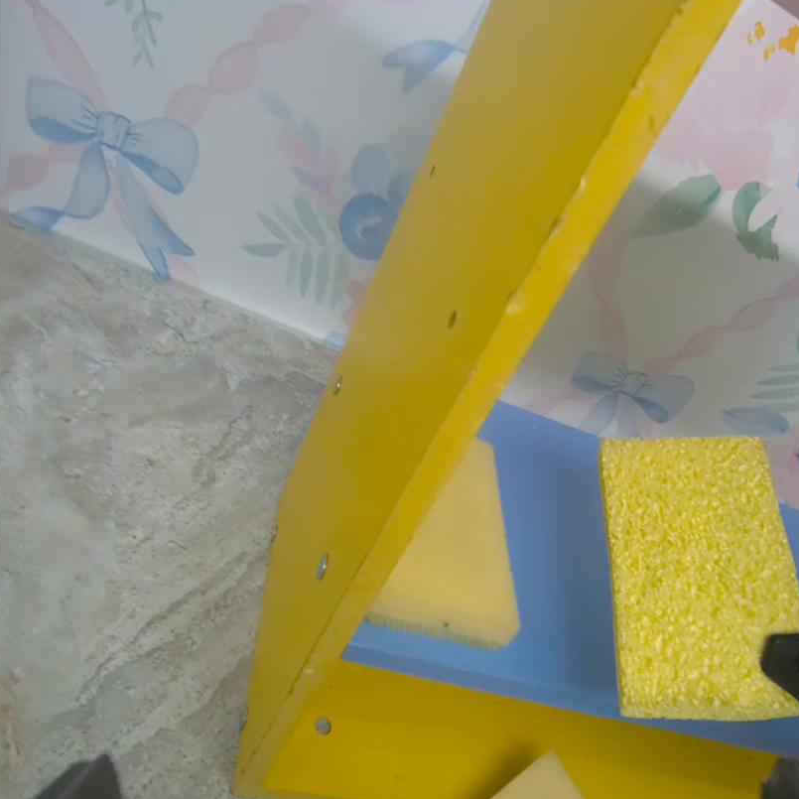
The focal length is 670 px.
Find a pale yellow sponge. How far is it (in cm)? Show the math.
Position in the image: (708, 593)
Edge pixels: (696, 438), (719, 718)
Span in the image = sqrt((719 - 696)^2 + (718 - 438)^2) = 281 px
True span: about 11.7 cm
Depth = focal length * true span / span in the image = 670 * 11.7 / 281 = 27.9 cm
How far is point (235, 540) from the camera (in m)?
0.46
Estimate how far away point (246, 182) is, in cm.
61.4
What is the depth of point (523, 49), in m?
0.24
